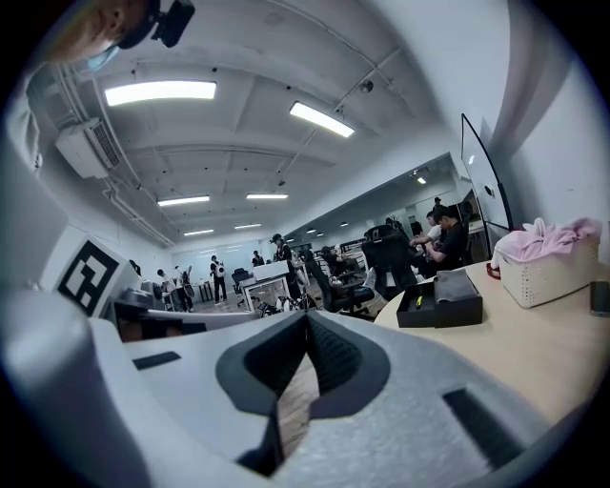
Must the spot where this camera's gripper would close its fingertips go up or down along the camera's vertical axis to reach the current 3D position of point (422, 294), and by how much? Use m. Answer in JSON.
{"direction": "down", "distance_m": 0.180}

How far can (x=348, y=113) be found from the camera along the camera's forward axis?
2.08m

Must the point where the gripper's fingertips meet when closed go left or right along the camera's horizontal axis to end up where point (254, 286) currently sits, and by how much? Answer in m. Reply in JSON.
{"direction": "left", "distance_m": 0.897}

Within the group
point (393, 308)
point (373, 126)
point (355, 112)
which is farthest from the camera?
point (373, 126)

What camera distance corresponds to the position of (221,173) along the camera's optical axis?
335.6 cm

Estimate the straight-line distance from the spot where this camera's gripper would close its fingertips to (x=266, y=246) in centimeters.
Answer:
559.6

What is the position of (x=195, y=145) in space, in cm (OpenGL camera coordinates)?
(-205.3, 176.4, -198.8)

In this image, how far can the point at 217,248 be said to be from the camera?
5042mm

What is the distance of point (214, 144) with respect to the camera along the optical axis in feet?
7.10

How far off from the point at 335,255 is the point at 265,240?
119.88 inches

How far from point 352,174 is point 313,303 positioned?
3.27m

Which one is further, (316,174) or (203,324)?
(316,174)

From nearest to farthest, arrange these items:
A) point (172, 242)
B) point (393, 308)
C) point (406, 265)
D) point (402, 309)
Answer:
1. point (402, 309)
2. point (393, 308)
3. point (406, 265)
4. point (172, 242)

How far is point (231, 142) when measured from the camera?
2.29 metres

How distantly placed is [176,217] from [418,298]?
7.00m

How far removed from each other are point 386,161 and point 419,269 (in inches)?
101.03

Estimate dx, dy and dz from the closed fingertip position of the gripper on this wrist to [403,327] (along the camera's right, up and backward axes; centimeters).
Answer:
(32.0, -22.8, -25.8)

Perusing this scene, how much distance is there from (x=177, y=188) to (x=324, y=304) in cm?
473.4

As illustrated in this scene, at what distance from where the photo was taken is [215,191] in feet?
13.16

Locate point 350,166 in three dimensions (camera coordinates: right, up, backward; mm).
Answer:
(1189, 1980, -3519)

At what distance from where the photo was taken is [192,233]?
4.80m

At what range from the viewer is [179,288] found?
3446mm

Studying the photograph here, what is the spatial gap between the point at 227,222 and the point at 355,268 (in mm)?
4993

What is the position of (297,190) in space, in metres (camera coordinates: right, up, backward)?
(-0.321, 1.962, -5.463)

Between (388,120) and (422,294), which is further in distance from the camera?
(388,120)

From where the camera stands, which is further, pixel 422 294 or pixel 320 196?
pixel 320 196

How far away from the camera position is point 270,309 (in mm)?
1887
